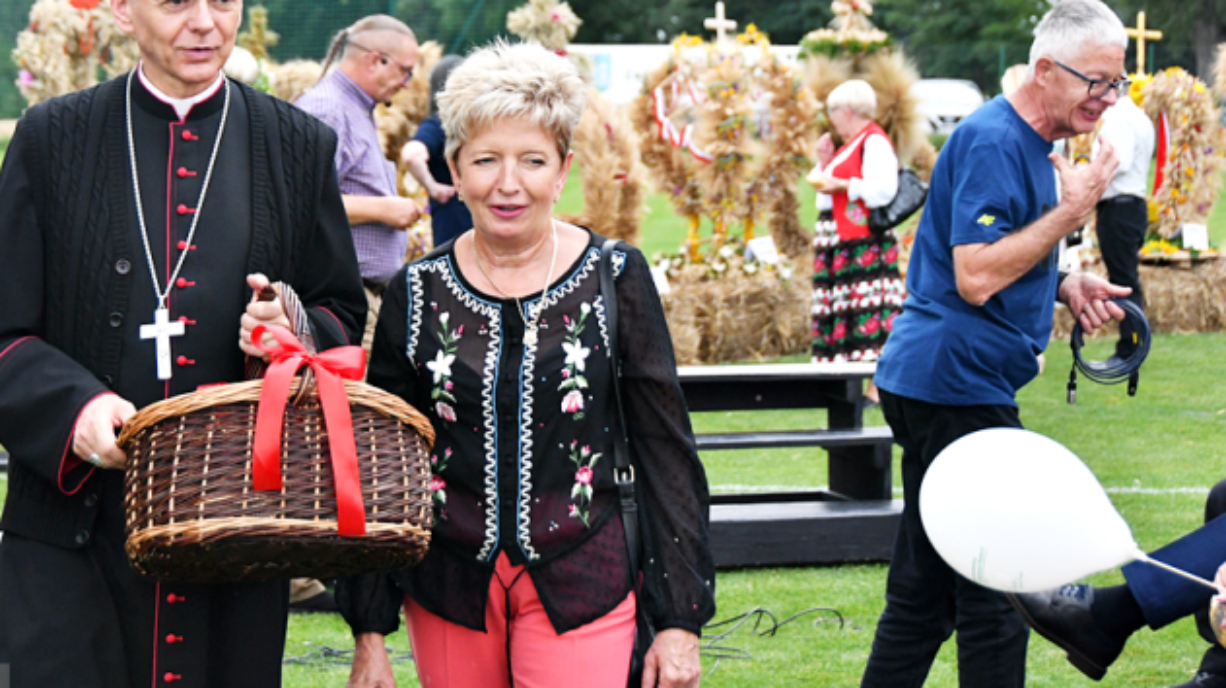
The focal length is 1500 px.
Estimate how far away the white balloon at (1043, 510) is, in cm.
263.3
